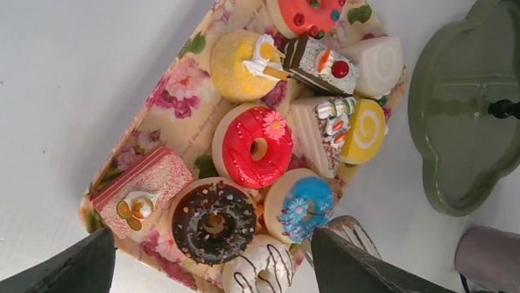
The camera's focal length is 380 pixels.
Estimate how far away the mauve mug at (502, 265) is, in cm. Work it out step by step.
Physical size ≈ 8.2 cm
Edges: (496, 292), (511, 233)
Size in the image = √((511 - 496)² + (292 - 233)²) = 61 px
Distance = focal length · physical size / size in the image = 380 · 8.2 / 61 = 51.1 cm
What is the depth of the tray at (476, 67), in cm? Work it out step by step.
Physical size ≈ 25.8 cm
Edges: (475, 4), (475, 210)
Size in the image = 210 - 4 = 206 px
Distance = focal length · physical size / size in the image = 380 · 25.8 / 206 = 47.6 cm
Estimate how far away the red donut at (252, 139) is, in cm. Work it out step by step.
Physical size ≈ 6.3 cm
Edges: (237, 183), (268, 107)
Size in the image = √((268 - 237)² + (183 - 107)²) = 82 px
Distance = focal length · physical size / size in the image = 380 · 6.3 / 82 = 29.2 cm
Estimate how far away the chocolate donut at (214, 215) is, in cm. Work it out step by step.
Physical size ≈ 6.7 cm
Edges: (213, 178), (213, 264)
Size in the image = 264 - 178 = 86 px
Distance = focal length · physical size / size in the image = 380 · 6.7 / 86 = 29.6 cm
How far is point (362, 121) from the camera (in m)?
0.336
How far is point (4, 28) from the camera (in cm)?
22.3
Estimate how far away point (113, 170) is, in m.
0.270
